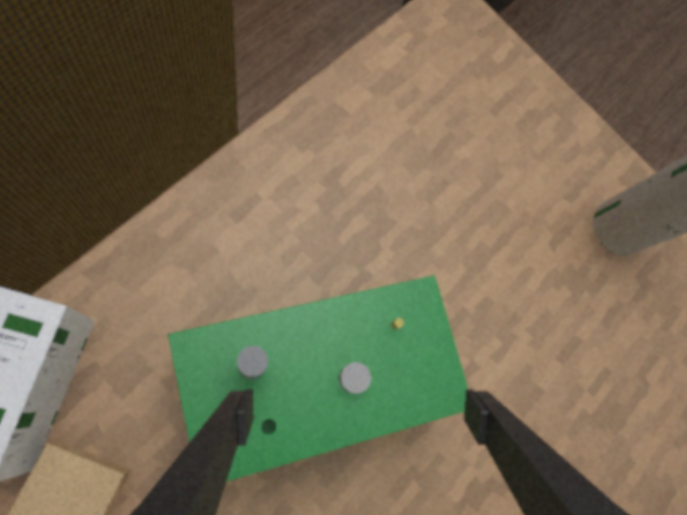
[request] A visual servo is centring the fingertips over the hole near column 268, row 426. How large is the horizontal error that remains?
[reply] 25 millimeters.
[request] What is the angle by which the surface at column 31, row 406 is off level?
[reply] 89°.
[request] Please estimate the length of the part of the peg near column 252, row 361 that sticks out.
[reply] 46 millimeters.
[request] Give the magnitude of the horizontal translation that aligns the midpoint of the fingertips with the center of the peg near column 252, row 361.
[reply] 38 millimeters.
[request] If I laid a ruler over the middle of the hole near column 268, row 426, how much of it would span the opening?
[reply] 9 millimeters.
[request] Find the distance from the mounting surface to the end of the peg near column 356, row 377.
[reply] 9 millimeters.
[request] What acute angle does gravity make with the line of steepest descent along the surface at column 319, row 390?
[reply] 90°.
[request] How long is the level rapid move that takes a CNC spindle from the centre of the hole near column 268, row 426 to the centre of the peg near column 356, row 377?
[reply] 57 millimeters.
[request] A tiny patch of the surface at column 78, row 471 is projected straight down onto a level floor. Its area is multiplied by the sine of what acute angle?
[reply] 90°.
